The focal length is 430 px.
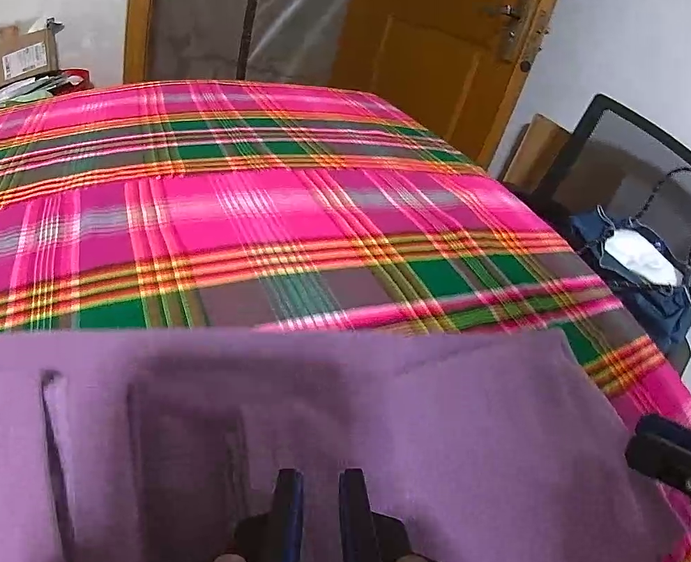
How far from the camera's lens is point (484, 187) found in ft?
1.429

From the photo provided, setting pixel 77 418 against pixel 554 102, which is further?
pixel 554 102

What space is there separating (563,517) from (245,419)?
0.132 metres

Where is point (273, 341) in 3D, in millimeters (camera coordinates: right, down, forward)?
(-29, 24, 169)

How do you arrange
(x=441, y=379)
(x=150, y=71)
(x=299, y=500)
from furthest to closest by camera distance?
(x=150, y=71) → (x=441, y=379) → (x=299, y=500)

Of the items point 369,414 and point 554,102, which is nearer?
point 369,414

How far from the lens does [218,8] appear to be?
1320mm

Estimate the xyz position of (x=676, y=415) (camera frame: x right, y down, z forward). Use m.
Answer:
(0.256, 0.085, 0.243)

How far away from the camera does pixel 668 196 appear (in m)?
0.655

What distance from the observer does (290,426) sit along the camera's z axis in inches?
5.47

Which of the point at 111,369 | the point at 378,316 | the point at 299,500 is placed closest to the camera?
the point at 299,500

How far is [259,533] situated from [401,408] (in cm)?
8.7

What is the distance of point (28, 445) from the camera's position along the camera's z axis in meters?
0.098

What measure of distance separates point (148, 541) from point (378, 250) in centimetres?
22.5

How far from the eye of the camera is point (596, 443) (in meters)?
0.169

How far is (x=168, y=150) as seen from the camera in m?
0.342

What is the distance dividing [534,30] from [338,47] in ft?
3.577

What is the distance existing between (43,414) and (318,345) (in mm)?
109

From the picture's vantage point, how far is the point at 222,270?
23.3 centimetres

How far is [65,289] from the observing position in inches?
7.69

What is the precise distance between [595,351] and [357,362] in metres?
0.204

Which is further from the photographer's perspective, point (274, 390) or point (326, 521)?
point (274, 390)

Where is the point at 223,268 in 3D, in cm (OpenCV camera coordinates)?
(-6.8, -0.8, 23.4)
